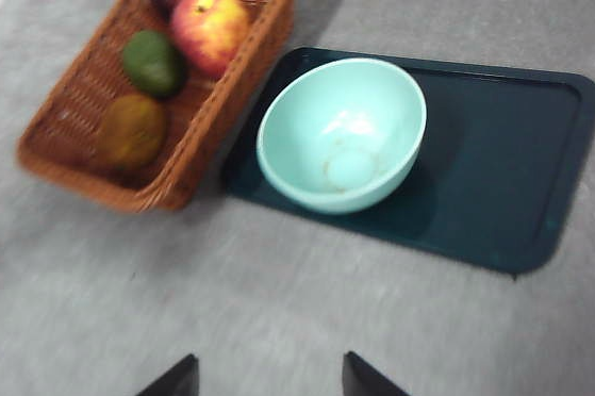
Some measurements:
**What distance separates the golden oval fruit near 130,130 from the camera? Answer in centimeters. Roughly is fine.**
44 centimeters

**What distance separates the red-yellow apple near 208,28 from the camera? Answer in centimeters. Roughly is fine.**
42 centimeters

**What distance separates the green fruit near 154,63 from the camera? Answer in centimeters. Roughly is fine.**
45 centimeters

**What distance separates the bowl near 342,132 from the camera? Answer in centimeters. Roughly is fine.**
40 centimeters

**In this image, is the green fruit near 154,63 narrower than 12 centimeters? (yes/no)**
Yes

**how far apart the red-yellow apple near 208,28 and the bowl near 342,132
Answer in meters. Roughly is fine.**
0.15 meters

